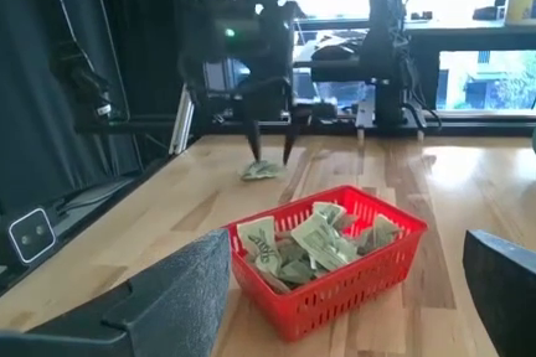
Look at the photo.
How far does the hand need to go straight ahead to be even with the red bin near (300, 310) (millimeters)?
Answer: About 145 mm
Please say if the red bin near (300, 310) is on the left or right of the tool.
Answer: Left
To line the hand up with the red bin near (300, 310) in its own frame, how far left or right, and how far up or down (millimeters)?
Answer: Left by 20 mm, then down by 139 mm
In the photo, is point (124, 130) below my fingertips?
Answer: No
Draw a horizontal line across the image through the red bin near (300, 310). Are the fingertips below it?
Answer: No
